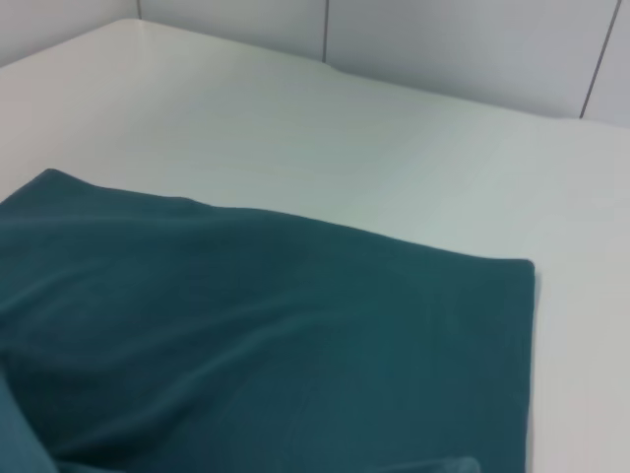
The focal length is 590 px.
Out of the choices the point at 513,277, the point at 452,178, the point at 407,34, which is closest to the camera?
the point at 513,277

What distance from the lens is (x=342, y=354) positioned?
46.3 cm

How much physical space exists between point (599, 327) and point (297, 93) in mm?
533

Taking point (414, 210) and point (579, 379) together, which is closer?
point (579, 379)

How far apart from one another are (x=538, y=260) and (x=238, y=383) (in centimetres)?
31.3

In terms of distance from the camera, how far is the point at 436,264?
55.7cm

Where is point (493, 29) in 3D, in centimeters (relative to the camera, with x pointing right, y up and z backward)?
(23.3, 28.2, -81.2)

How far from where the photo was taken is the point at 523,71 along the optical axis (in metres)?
0.822

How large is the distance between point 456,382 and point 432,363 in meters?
0.024

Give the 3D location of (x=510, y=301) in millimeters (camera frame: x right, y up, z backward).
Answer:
(164, -55, -519)

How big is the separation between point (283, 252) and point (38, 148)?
13.97 inches

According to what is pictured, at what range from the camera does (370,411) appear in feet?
1.379

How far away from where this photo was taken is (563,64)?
0.794 m

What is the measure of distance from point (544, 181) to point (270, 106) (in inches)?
14.70

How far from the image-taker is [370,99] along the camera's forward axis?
0.860 meters

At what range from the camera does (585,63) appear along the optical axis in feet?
2.566

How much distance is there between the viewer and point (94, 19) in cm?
103.6

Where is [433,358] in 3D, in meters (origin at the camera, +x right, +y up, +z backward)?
(0.087, -0.093, -0.464)

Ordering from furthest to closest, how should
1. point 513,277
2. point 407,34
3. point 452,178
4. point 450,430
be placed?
point 407,34 > point 452,178 > point 513,277 > point 450,430

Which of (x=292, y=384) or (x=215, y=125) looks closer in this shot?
(x=292, y=384)

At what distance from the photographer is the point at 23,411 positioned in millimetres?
407

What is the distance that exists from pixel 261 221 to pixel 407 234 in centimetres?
14.7

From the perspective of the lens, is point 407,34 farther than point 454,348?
Yes
